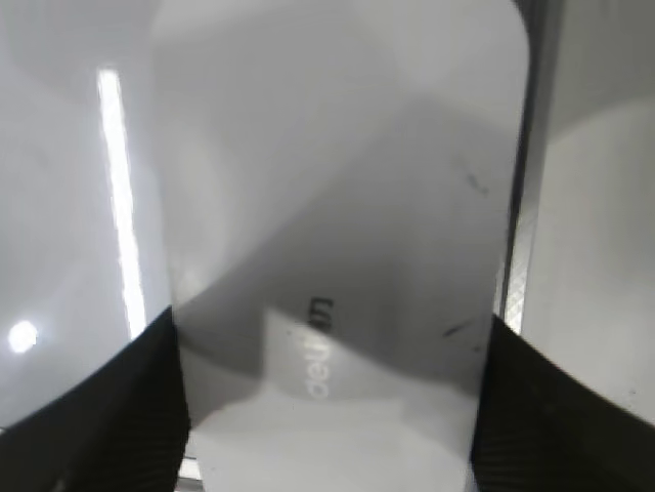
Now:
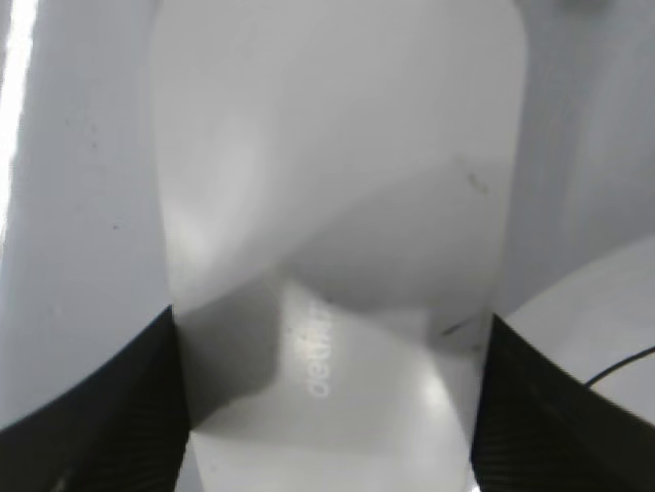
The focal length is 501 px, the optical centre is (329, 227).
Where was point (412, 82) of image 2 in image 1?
out of view
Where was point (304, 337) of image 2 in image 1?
moved
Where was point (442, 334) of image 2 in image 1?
moved
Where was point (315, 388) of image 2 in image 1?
moved
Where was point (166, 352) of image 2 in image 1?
on the gripper
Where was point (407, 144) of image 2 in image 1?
out of view
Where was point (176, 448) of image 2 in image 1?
on the gripper
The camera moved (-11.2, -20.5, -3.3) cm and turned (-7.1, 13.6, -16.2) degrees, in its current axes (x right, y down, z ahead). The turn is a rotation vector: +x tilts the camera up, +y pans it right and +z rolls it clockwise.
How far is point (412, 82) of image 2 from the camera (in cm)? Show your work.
Same point in image 1: out of view, so can't triangulate
Depth by eye: about 7.8 cm
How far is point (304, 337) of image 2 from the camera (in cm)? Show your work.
Same point in image 1: it moved, so can't triangulate
Depth by eye: about 9.4 cm
